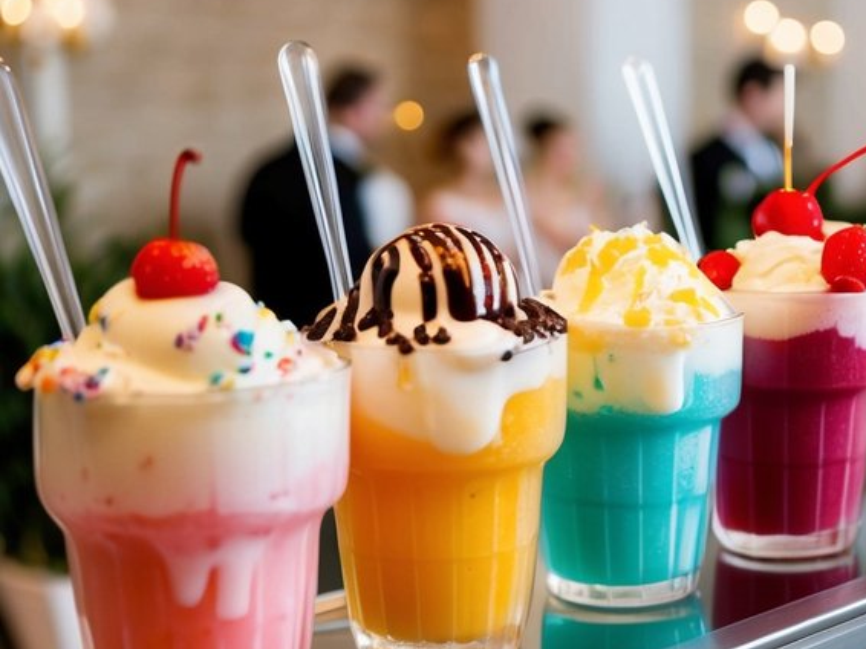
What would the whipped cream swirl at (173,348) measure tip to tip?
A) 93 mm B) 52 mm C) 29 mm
A
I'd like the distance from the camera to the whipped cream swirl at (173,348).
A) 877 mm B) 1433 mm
A
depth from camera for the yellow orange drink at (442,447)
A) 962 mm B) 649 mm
A
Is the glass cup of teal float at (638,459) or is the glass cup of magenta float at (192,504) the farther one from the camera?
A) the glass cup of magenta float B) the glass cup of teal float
B
